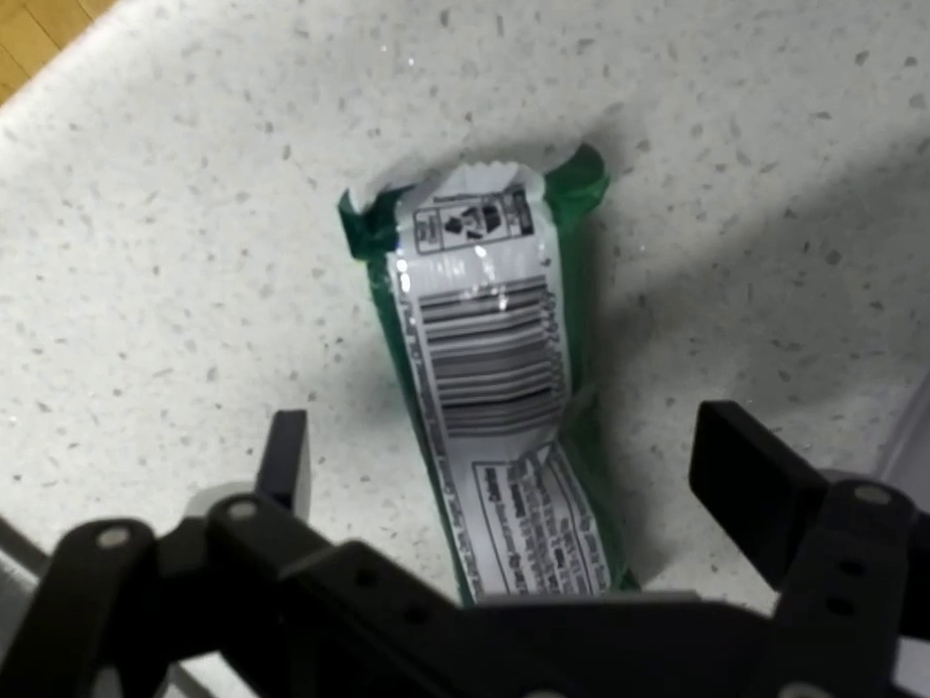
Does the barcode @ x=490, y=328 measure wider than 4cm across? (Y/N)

N

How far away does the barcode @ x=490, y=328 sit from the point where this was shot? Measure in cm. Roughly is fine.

14cm

